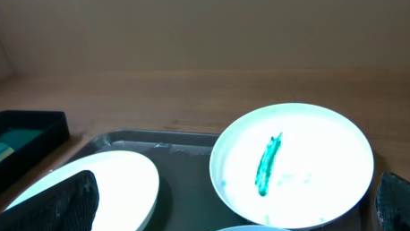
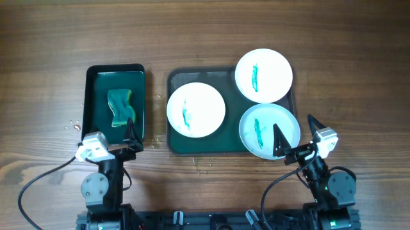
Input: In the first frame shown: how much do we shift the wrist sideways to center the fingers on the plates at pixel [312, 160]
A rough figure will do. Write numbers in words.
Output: Right: nine centimetres
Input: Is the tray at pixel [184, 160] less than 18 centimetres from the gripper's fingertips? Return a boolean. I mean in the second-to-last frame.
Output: False
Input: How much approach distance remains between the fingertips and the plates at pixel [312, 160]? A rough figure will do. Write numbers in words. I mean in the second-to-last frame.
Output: Twenty centimetres
